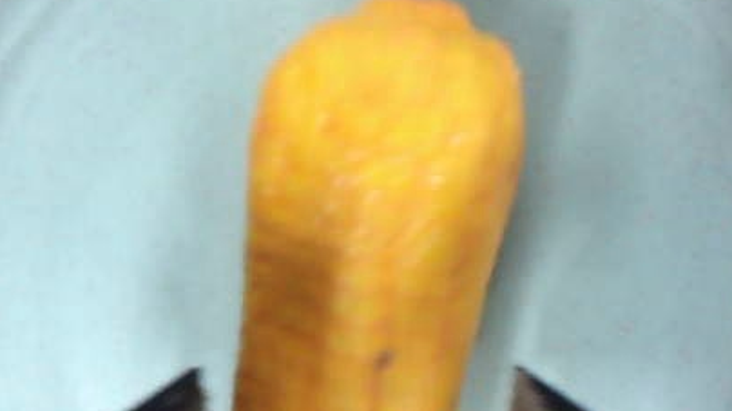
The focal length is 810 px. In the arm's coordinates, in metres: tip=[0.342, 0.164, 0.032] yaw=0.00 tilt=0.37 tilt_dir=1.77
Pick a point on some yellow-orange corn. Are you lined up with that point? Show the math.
Yellow-orange corn: pixel (372, 343)
Spot straight below the gripper: (358, 388)
Gap right in the image: about 0.003 m
Gap up in the image: about 0.010 m
Image right, in the arm's axes = (cos(yaw), sin(yaw)) = (cos(0.00), sin(0.00)) = (1.000, 0.000)
Image up, in the arm's axes = (-sin(yaw), cos(yaw)) = (0.000, 1.000)
Move = gap right * image right + gap up * image up = 0.003 * (1.000, 0.000) + 0.010 * (0.000, 1.000) = (0.003, 0.010) m
New position = tip + move = (0.342, 0.164) + (0.003, 0.010) = (0.345, 0.174) m
Distance to move = sqrt(0.003^2 + 0.010^2) = 0.010 m
Lined up (within 0.02 m)? 0.010 < 0.02, so yes
